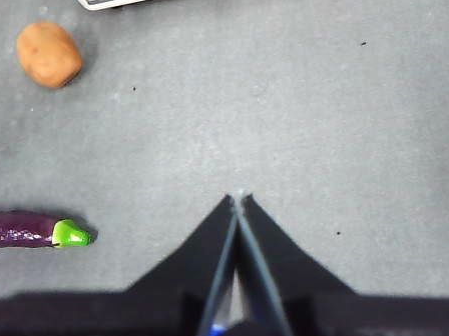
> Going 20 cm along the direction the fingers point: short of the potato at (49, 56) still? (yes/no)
yes
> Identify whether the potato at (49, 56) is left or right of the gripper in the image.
left
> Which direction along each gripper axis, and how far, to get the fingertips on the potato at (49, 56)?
20.4 cm to the left, 4.2 cm down, 36.0 cm forward
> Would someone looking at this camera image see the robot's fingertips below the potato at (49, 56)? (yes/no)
yes
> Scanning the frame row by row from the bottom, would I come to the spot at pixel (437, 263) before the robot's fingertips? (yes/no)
yes
